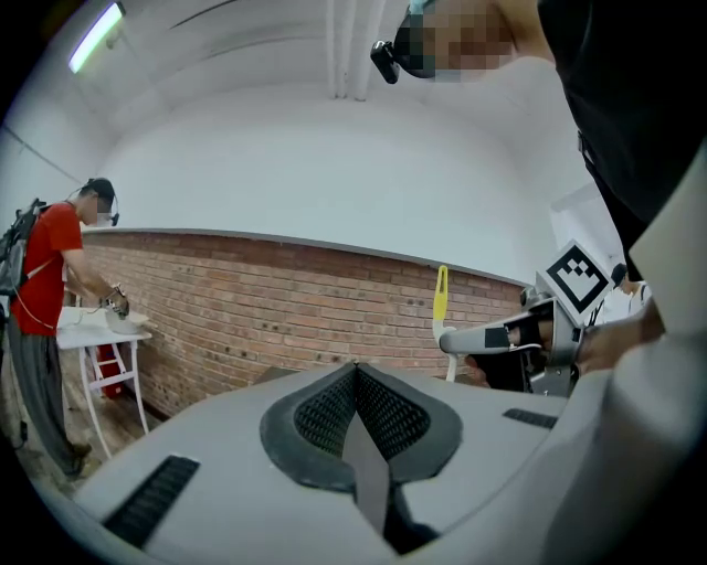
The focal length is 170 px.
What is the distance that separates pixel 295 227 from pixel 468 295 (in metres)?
1.12

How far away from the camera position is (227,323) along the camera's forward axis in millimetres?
774

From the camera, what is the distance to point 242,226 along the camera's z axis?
0.73 metres

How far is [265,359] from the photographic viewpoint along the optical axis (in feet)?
2.54

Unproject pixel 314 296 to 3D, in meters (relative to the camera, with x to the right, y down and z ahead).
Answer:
(-0.214, 0.079, 0.861)

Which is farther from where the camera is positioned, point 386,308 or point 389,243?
point 386,308

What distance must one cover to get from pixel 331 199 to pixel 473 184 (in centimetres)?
103.5

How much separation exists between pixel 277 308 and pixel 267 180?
713 millimetres

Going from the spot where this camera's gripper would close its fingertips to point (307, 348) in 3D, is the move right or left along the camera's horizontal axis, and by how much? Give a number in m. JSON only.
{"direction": "left", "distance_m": 0.254}

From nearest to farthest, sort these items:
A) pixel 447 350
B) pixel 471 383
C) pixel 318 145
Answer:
pixel 447 350, pixel 471 383, pixel 318 145

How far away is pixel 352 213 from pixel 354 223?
5.7 cm

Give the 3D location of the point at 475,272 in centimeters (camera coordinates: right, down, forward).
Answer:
(74.2, -5.8, 89.1)

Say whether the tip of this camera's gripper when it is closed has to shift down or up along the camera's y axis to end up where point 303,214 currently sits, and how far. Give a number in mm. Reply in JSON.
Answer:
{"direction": "up", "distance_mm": 388}

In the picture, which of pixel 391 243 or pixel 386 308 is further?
pixel 386 308

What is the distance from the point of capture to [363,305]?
2.912ft

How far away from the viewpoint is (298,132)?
2.785ft

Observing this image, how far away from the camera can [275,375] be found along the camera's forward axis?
680 mm

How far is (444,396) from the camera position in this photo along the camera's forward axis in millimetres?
62

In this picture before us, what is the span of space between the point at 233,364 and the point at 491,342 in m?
1.09

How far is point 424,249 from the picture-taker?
0.83 m

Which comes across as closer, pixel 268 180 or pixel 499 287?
pixel 268 180

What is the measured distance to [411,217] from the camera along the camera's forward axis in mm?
847

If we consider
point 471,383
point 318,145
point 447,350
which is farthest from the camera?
point 318,145

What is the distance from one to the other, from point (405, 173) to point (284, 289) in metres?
0.98

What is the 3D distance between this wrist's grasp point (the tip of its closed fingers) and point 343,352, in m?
0.80

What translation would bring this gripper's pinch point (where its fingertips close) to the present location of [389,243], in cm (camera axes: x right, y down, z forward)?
(16.5, -24.5, 70.0)

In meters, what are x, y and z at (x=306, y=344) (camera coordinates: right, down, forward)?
(-0.251, 0.332, 0.817)
